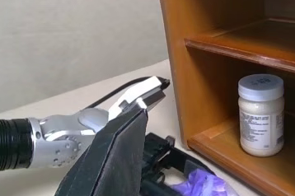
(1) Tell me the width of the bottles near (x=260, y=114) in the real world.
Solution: 5.3 centimetres.
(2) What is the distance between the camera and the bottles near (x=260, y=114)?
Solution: 36.7 centimetres.
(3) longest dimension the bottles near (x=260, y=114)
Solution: 9.9 centimetres.
